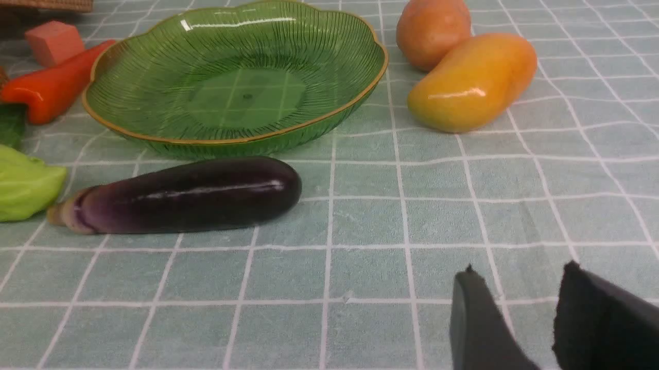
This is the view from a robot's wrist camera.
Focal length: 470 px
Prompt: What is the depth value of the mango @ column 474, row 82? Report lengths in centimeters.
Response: 34.4 cm

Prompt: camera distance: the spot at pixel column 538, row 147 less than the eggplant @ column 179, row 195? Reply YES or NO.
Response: NO

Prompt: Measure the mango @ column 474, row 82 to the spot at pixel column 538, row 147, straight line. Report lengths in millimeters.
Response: 68 mm

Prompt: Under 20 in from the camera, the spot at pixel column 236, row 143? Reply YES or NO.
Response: YES

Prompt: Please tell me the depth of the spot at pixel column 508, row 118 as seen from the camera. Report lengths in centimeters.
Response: 37.8 cm

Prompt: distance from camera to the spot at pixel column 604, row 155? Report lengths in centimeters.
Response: 33.8 cm

